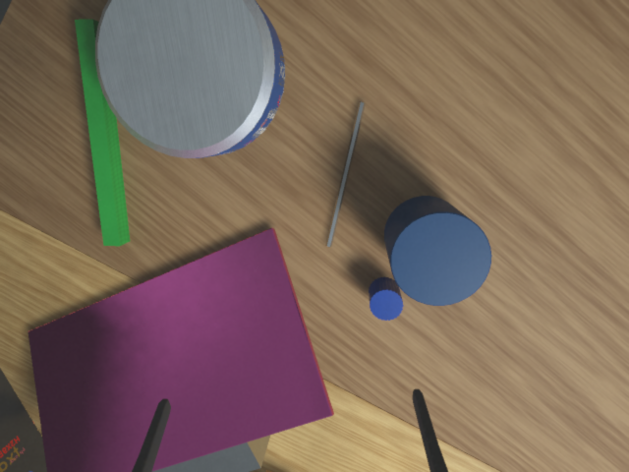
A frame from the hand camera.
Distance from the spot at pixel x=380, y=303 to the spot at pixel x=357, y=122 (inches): 3.8 inches
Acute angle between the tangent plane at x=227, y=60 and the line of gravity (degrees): 90 deg
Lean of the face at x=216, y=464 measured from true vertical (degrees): 90 deg
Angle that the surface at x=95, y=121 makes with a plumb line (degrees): 90 deg
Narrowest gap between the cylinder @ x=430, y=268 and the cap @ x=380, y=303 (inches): 0.4 inches
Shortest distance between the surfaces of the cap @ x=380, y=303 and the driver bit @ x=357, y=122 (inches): 1.2 inches
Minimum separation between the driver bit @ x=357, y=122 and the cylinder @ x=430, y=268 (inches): 1.0 inches
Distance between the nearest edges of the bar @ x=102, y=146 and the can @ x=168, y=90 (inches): 0.5 inches
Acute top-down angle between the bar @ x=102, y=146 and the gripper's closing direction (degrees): 87 deg
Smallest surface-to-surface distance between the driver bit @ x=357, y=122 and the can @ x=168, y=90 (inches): 1.5 inches
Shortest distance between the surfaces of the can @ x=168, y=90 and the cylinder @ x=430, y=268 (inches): 3.2 inches
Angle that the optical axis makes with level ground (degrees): 74 deg
